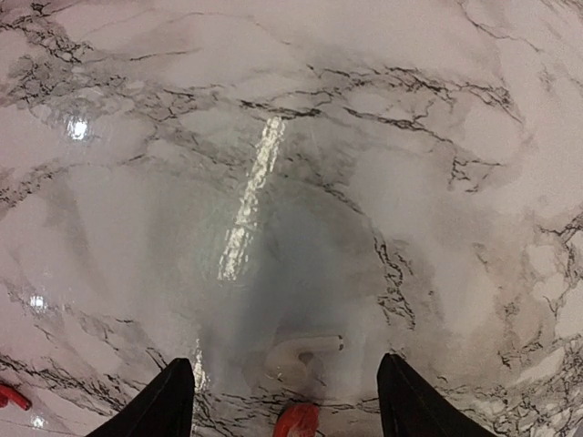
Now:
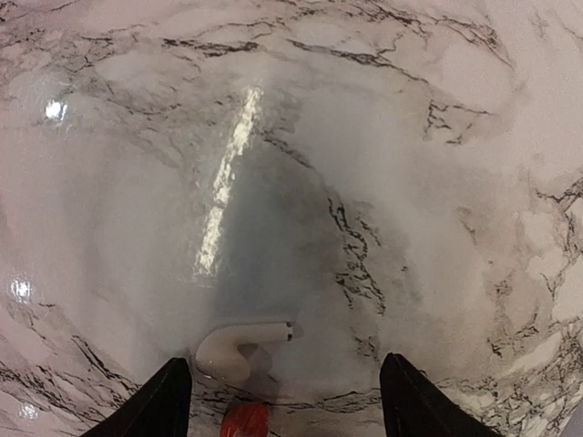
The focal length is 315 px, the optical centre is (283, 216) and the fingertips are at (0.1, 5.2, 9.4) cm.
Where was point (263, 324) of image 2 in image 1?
[319, 337]
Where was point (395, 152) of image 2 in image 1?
[426, 200]
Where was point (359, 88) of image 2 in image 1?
[399, 149]
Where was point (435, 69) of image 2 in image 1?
[458, 130]
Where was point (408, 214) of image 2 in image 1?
[434, 249]
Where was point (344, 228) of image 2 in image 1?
[385, 260]
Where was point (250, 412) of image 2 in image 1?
[305, 411]
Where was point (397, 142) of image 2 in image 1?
[427, 192]
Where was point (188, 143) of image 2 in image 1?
[264, 191]
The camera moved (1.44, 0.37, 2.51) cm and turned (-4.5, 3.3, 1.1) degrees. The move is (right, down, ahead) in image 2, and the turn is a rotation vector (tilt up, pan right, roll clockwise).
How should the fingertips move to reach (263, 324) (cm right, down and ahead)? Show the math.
In image 1: (319, 337)
Lens distortion: too large to triangulate
Depth ≈ 9.6 cm
Right of the camera = (x - centre x) × depth / focal length = (263 - 283) × 9.6 / 315 = -0.6 cm
Down from the camera = (y - centre y) × depth / focal length = (324 - 216) × 9.6 / 315 = 3.3 cm
From the fingertips = (right, down, depth) - fingertips = (-0.6, 3.3, 9.6) - (0.1, 5.2, 9.4) = (-0.7, -1.9, 0.2) cm
Is that point where the fingertips would close? maybe
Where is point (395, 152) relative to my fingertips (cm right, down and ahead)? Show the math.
In image 1: (426, 200)
Lens distortion: too large to triangulate
Depth ≈ 9.4 cm
Right of the camera ≈ 3.5 cm
Down from the camera ≈ -2.0 cm
From the fingertips = (right, down, depth) - fingertips = (3.5, -2.0, 9.4) - (0.1, 5.2, 9.4) = (3.4, -7.2, 0.0) cm
Is that point where the fingertips would close? no
